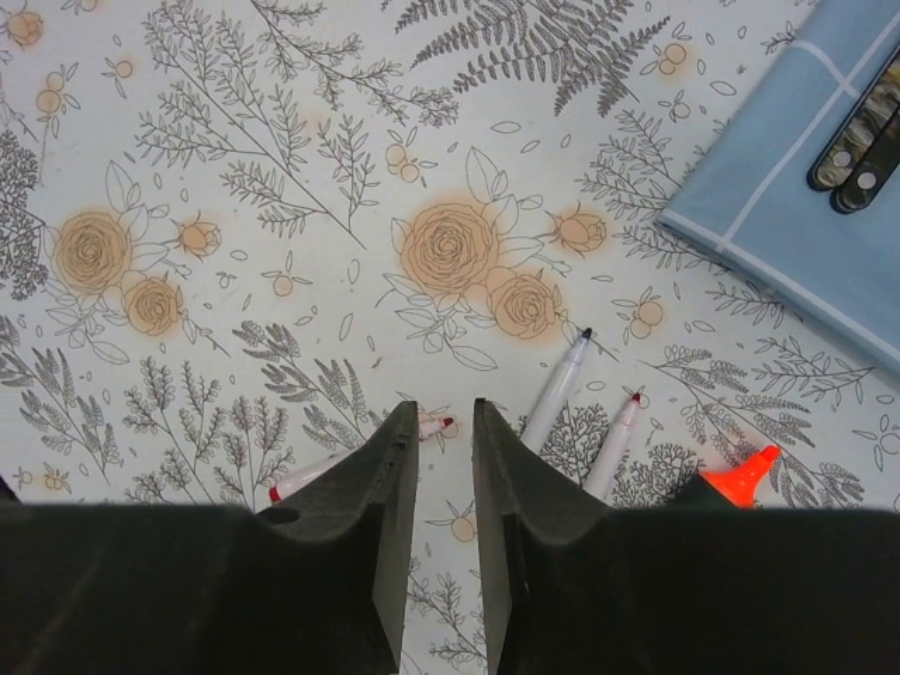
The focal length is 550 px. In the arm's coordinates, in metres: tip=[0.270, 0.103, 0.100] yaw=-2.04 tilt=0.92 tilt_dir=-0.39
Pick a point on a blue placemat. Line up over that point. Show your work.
Blue placemat: at (746, 204)
Spot straight below the gripper: (471, 398)
Gap right in the image: about 0.110 m
Gap up in the image: about 0.077 m
Image right, in the arm's axes = (cos(yaw), sin(yaw)) = (cos(-2.04), sin(-2.04)) = (-0.452, -0.892)
Image up, in the arm's axes = (-sin(yaw), cos(yaw)) = (0.892, -0.452)
Move = gap right * image right + gap up * image up = 0.110 * (-0.452, -0.892) + 0.077 * (0.892, -0.452) = (0.019, -0.133) m
Goal = tip + move = (0.270, 0.103) + (0.019, -0.133) = (0.289, -0.030) m
Distance to move = sqrt(0.019^2 + (-0.133)^2) = 0.134 m
Lined up before the move (within 0.02 m)? 0.134 >= 0.02, so no
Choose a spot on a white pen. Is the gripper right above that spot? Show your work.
White pen: at (564, 378)
Spot straight below the gripper: (471, 398)
Gap right in the image: about 0.039 m
Gap up in the image: about 0.009 m
Image right, in the arm's axes = (cos(yaw), sin(yaw)) = (cos(-2.04), sin(-2.04)) = (-0.452, -0.892)
Image up, in the arm's axes = (-sin(yaw), cos(yaw)) = (0.892, -0.452)
Move = gap right * image right + gap up * image up = 0.039 * (-0.452, -0.892) + 0.009 * (0.892, -0.452) = (-0.010, -0.039) m
Goal = tip + move = (0.270, 0.103) + (-0.010, -0.039) = (0.260, 0.064) m
Distance to move = sqrt((-0.010)^2 + (-0.039)^2) = 0.040 m
Lined up (within 0.02 m)? 0.040 >= 0.02, so no
